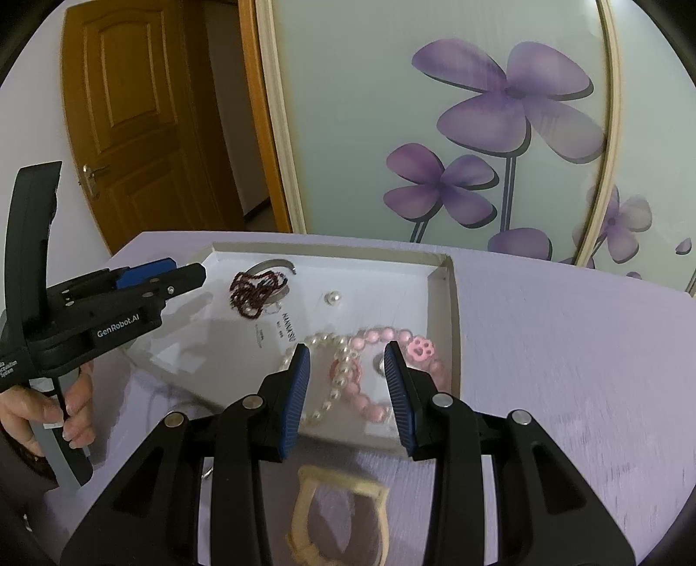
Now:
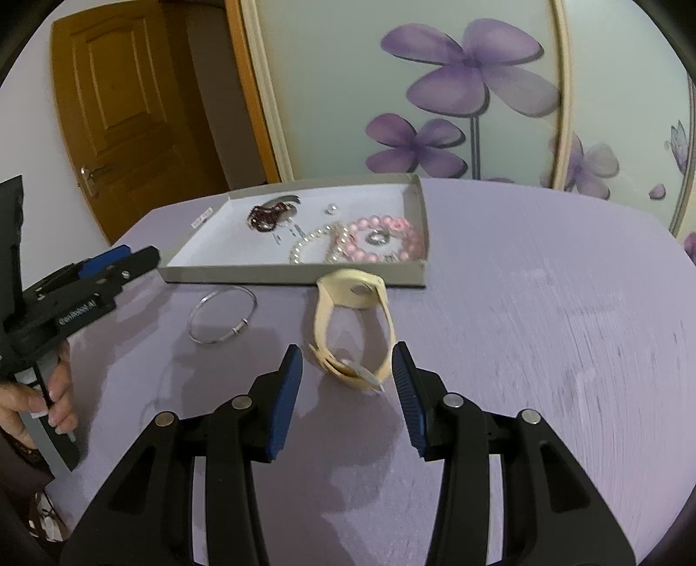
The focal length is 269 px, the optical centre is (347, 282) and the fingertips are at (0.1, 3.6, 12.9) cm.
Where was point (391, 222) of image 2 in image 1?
[410, 342]
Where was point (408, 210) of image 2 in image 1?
[434, 308]
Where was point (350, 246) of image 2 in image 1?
[352, 384]
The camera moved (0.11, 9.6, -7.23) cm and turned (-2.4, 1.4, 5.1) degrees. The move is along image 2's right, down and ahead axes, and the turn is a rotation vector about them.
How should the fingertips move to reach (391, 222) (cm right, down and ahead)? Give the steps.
In image 1: (410, 342)
Lens distortion: small
Without the rotation = (410, 342) rotated by (2.4, -1.4, -5.1) degrees = (407, 325)
Disparity in y = 325 − 222 = 103 px
Pixels from centre = 325 − 282 = 43 px
Depth = (focal length × move down − pixels from centre × move ahead) ÷ disparity = (269 × 9.6 − 43 × (-7.23)) ÷ 103 = (2582.4 − (-310.89)) ÷ 103 = 2893.29 ÷ 103 = 28.1 cm
Right of the camera ≈ 4.8 cm
Down from the camera ≈ -6.5 cm
Offset = (right, down, depth) − fingertips = (4.8, -6.5, 28.1) − (0.1, 3.6, 12.9) = (4.7, -10.1, 15.2) cm
Is that point where the fingertips would close? no
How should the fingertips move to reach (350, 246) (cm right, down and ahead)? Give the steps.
In image 1: (352, 384)
Lens distortion: small
Without the rotation = (352, 384) rotated by (2.4, -1.4, -5.1) degrees = (354, 371)
Disparity in y = 371 − 246 = 125 px
Pixels from centre = 371 − 282 = 89 px
Depth = (focal length × move down − pixels from centre × move ahead) ÷ disparity = (269 × 9.6 − 89 × (-7.23)) ÷ 125 = (2582.4 − (-643.47)) ÷ 125 = 3225.87 ÷ 125 = 25.8 cm
Right of the camera = (x − centre x) × depth ÷ focal length = (350 − 347) × 25.8 ÷ 269 = 0.3 cm
Down from the camera = (y − centre y) × depth ÷ focal length = (246 − 282) × 25.8 ÷ 269 = -3.5 cm
Offset = (right, down, depth) − fingertips = (0.3, -3.5, 25.8) − (0.1, 3.6, 12.9) = (0.2, -7.1, 12.9) cm
Is that point where the fingertips would close? no
